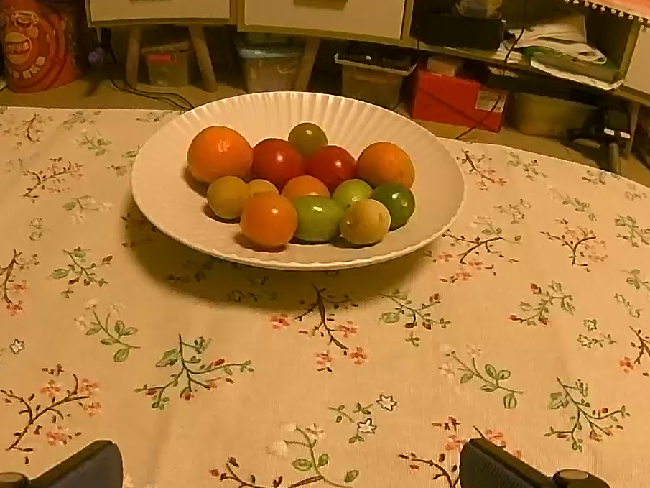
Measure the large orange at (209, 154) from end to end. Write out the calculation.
Real span ≈ 4.0 cm
Edge pixels: (186, 159), (251, 146)
Span in pixels = sqrt((251 - 186)^2 + (159 - 146)^2) = 66 px
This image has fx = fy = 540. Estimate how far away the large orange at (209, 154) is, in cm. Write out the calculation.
Depth = focal length * real span / span in pixels = 540 * 4.0 / 66 = 32.7 cm
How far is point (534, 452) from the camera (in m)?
0.22
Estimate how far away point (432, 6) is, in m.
0.98
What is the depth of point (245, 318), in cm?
28.1
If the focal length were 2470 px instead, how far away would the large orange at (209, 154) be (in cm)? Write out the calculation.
Depth = focal length * real span / span in pixels = 2470 * 4.0 / 66 = 149.7 cm
